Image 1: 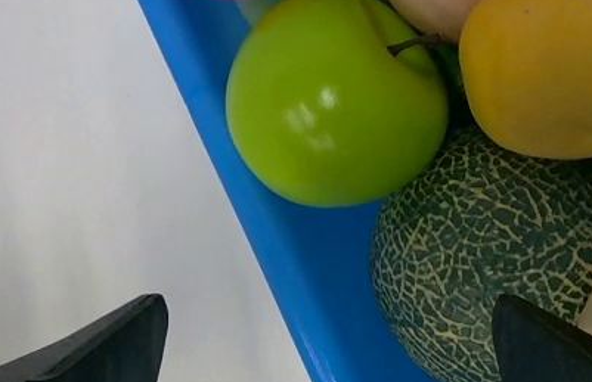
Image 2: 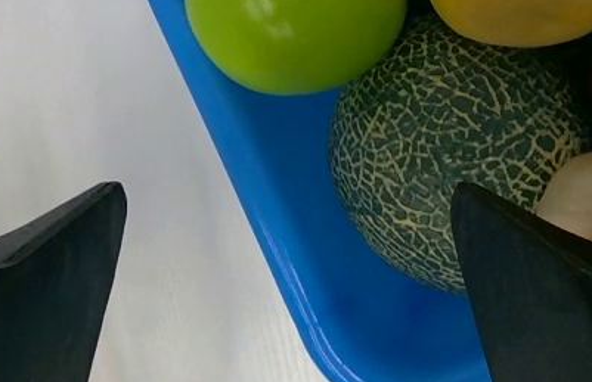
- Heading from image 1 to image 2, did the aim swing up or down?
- Down.
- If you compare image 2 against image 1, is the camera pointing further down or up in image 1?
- Up.
